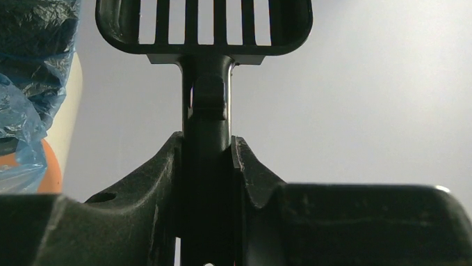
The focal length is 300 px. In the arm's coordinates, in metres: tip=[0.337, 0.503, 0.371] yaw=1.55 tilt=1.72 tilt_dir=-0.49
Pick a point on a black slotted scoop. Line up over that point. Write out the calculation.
Black slotted scoop: at (208, 219)
Going straight down, the gripper lands at: (31, 133)
Offset right in the image ≈ 0.027 m
Offset up in the image ≈ 0.034 m (as if seen from straight overhead; perspective puts the point's pixel below the landing spot)
Image right, in the arm's axes = (cos(yaw), sin(yaw)) = (cos(1.55), sin(1.55)) = (0.021, 1.000)
Image up, in the arm's axes = (-sin(yaw), cos(yaw)) = (-1.000, 0.021)
Move = offset right * image right + offset up * image up = 0.027 * (0.021, 1.000) + 0.034 * (-1.000, 0.021) = (-0.033, 0.028) m
New position = tip + move = (0.337, 0.503) + (-0.033, 0.028) = (0.304, 0.531) m
Length of the move = sqrt((-0.033)^2 + 0.028^2) = 0.043 m
Lined up to begin with (within 0.02 m)? 0.043 >= 0.02, so no
